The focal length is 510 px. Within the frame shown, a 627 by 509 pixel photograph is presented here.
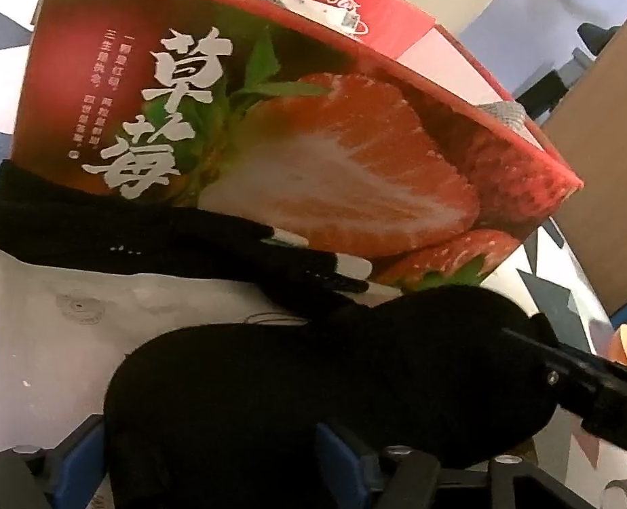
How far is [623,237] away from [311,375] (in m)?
0.63

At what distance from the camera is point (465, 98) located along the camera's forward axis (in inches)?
14.90

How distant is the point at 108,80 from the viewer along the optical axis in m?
0.18

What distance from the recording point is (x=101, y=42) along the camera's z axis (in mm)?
163

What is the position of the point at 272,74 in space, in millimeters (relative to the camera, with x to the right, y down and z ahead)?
(-14, -72, 193)

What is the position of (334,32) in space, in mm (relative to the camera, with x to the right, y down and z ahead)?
(11, -87, 188)

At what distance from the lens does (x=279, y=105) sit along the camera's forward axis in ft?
0.67

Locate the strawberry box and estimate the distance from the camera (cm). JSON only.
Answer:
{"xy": [290, 147], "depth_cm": 22.3}

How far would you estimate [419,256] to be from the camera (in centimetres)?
30.6

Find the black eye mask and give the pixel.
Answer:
[290, 419]

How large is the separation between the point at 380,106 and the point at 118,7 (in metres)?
0.12

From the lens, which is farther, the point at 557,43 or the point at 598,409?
the point at 557,43

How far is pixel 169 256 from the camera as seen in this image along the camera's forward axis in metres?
0.21

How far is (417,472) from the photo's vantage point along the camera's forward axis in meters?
0.09

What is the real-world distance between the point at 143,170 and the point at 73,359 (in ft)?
0.30

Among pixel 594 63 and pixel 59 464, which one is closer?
pixel 59 464

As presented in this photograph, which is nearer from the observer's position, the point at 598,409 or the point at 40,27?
the point at 40,27

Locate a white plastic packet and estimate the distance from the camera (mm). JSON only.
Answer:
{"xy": [32, 351], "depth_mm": 153}

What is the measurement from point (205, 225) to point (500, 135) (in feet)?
0.50

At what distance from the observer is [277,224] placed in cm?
25.7
